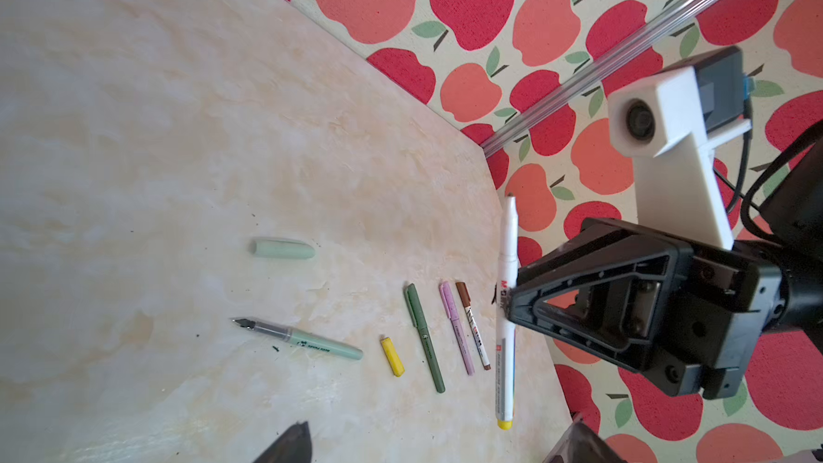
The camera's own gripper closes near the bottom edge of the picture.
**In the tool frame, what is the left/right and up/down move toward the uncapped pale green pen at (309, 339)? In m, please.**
left 0.115 meters and down 0.100 meters

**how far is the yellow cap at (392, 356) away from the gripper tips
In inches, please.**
10.8 inches

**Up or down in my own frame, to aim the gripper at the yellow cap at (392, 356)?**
down

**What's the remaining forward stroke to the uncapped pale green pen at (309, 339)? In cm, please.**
16.4 centimeters

